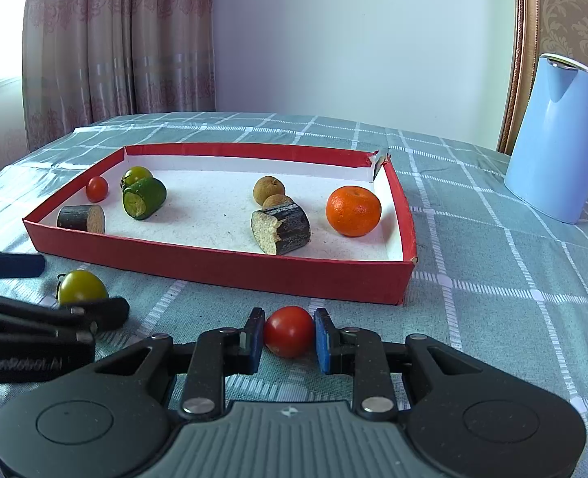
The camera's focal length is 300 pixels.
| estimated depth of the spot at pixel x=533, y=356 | 142 millimetres |
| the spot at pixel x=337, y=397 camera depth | 132 millimetres |
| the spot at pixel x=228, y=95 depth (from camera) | 1293 millimetres |
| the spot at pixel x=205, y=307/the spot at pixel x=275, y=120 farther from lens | the spot at pixel x=275, y=120 |
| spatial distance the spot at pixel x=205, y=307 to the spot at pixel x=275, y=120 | 492 millimetres |
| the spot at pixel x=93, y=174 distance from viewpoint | 290 millimetres |
